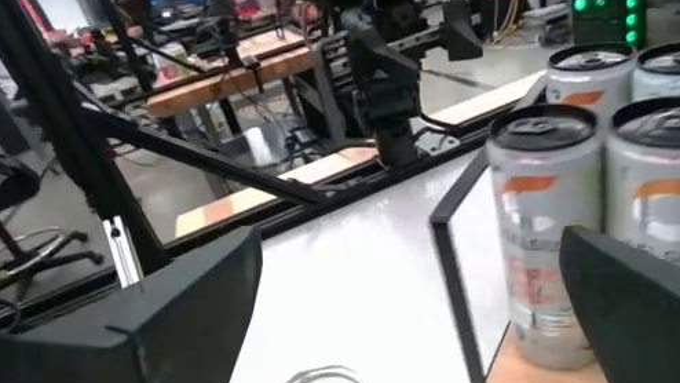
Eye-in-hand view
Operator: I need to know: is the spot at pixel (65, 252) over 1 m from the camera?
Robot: yes
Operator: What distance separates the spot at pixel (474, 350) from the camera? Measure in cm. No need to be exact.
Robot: ~25 cm
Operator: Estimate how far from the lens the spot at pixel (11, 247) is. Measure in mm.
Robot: ~2285 mm
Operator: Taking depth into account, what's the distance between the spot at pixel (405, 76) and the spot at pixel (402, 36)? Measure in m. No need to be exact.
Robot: ~0.04 m
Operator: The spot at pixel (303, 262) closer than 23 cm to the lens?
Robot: no
